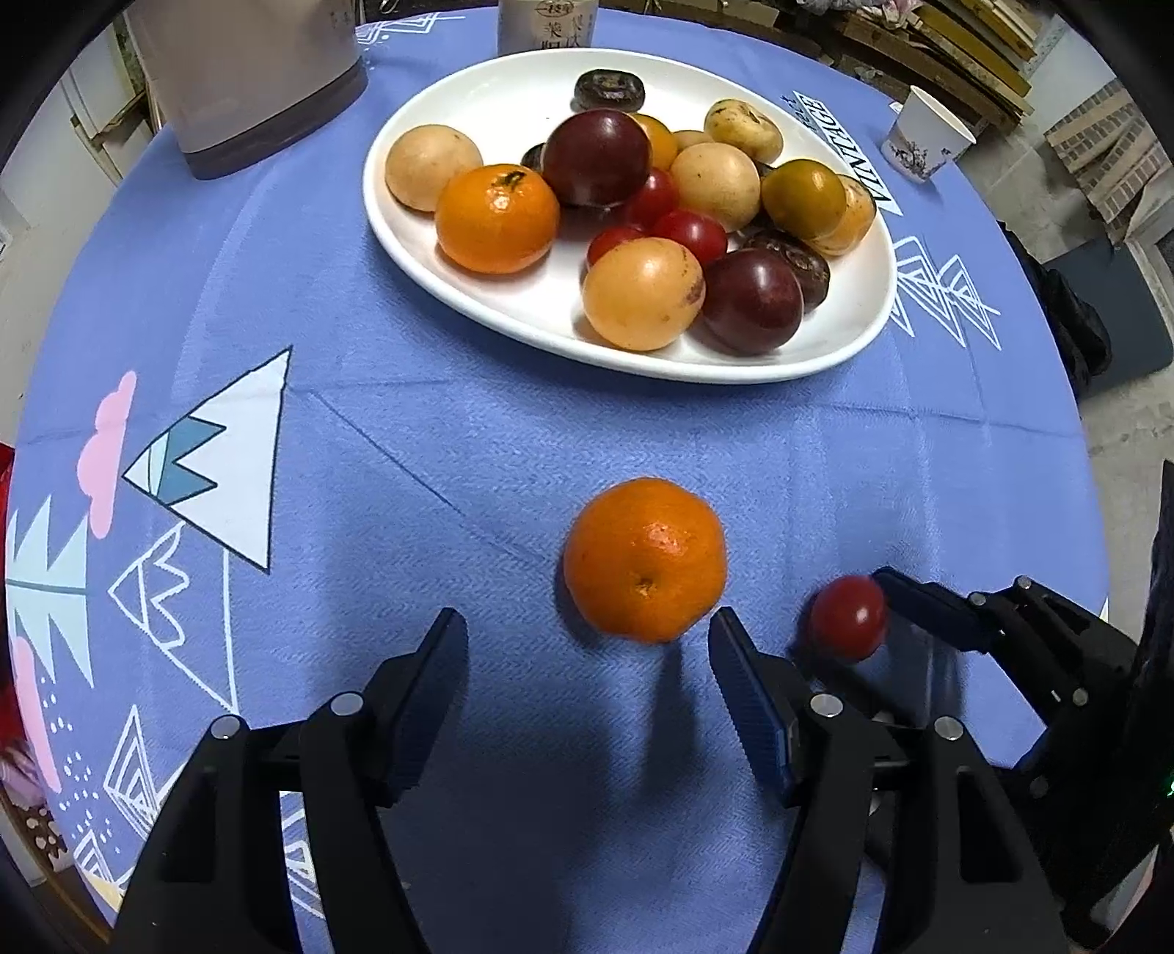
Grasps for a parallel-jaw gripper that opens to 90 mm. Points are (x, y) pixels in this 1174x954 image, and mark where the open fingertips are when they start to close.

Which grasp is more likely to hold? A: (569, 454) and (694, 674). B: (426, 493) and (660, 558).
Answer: A

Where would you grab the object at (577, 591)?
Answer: [[606, 462], [662, 667]]

